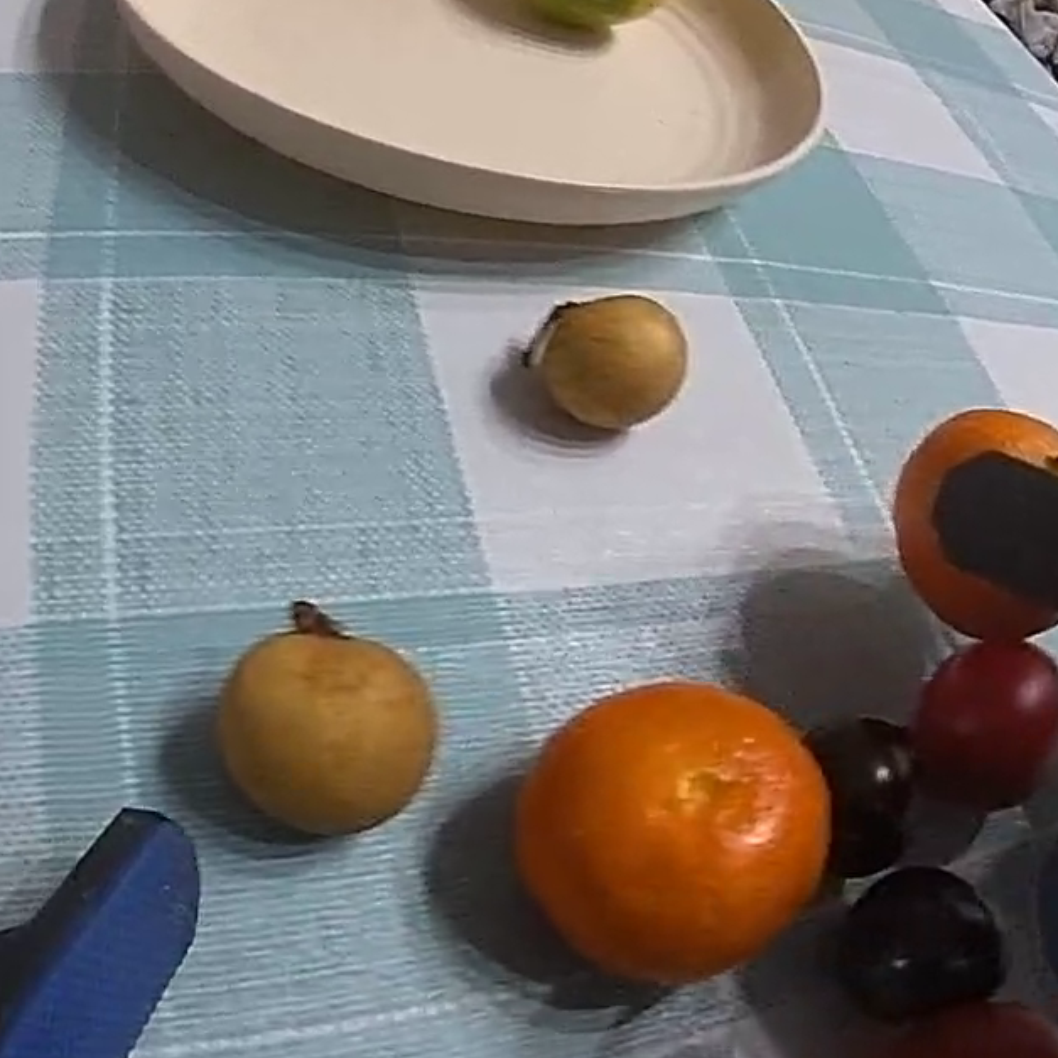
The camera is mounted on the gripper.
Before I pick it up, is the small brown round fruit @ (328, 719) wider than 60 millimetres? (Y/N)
N

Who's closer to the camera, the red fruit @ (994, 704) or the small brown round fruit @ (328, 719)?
Closer: the small brown round fruit

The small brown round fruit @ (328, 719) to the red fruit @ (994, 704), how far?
About 10.6 centimetres, straight-line.

